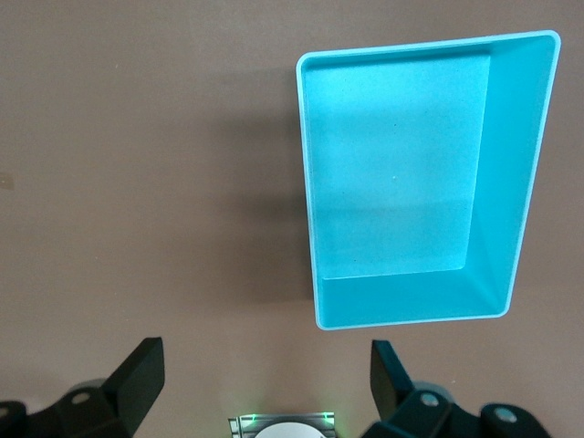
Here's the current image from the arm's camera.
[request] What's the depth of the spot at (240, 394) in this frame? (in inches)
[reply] About 24.7 in
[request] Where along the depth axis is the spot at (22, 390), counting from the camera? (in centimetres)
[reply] About 61.9 cm
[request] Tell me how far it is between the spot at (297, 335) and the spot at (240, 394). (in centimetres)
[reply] About 17.0 cm
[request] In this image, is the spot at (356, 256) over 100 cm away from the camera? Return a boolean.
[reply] False
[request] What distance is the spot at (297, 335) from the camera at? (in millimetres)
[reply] About 575 mm
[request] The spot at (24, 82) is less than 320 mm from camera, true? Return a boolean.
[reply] False
